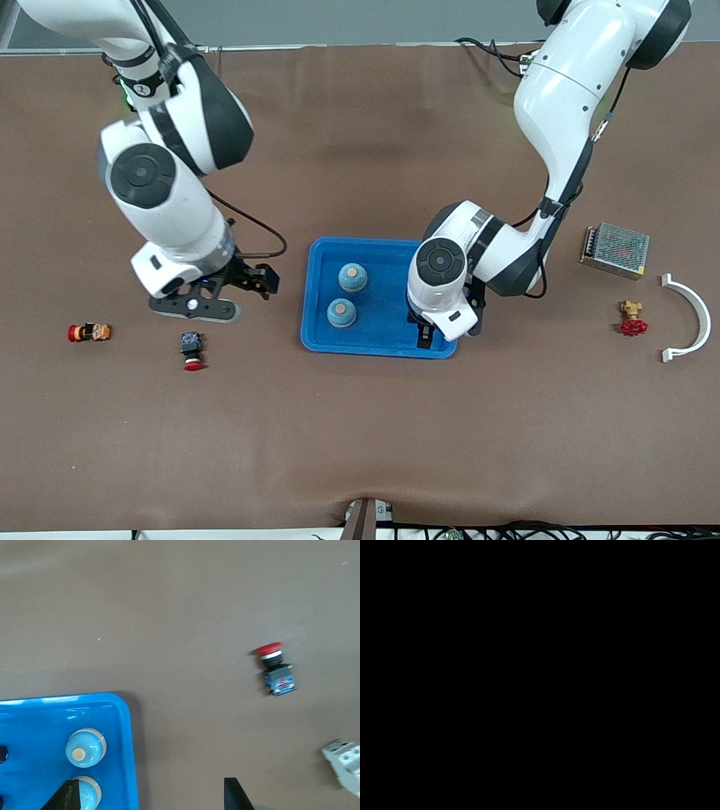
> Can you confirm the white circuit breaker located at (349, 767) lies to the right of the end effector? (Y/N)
Y.
